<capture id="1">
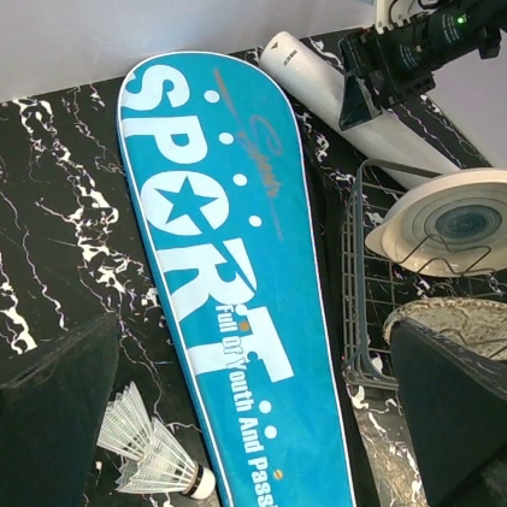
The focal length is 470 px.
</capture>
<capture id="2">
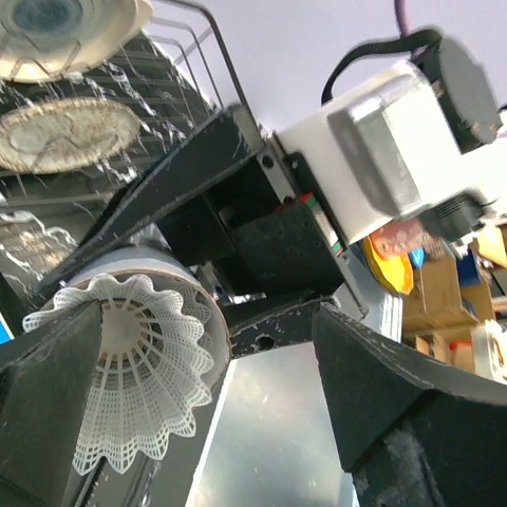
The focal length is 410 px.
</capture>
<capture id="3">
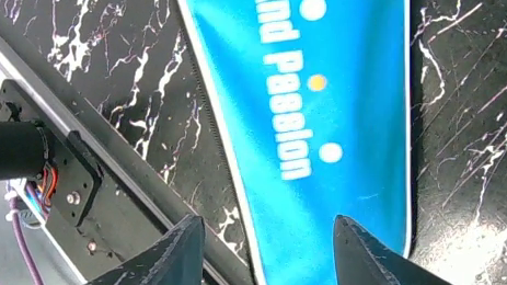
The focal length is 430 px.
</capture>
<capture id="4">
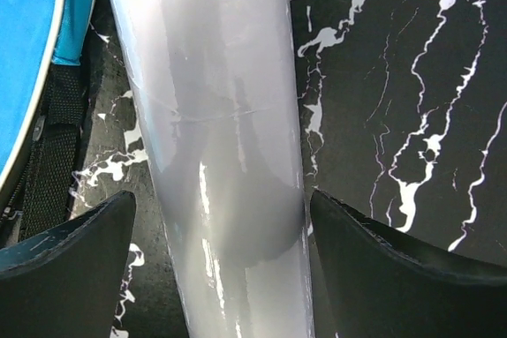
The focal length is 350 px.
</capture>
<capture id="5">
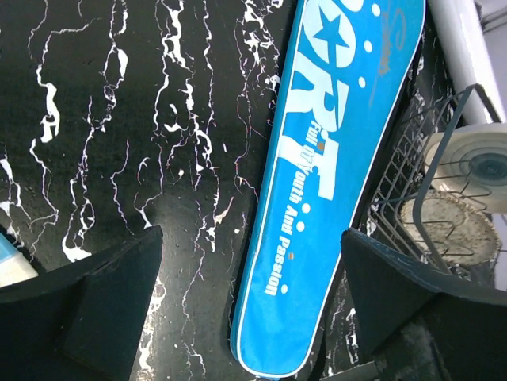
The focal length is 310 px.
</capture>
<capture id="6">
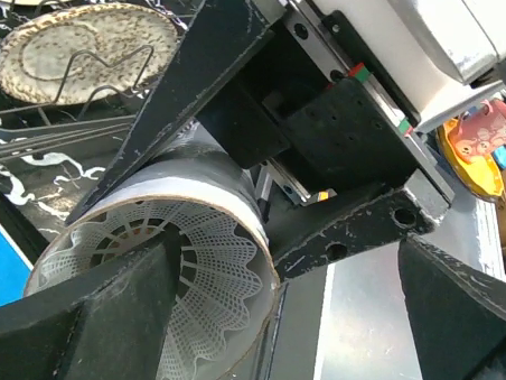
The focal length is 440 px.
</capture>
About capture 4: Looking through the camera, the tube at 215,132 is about 4.6 inches away.
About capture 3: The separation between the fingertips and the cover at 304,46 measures 5.0 inches.
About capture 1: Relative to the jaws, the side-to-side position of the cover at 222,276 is 1.6 inches left.
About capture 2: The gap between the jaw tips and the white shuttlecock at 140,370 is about 1.3 inches.
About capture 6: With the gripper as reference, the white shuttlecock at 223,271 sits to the left.
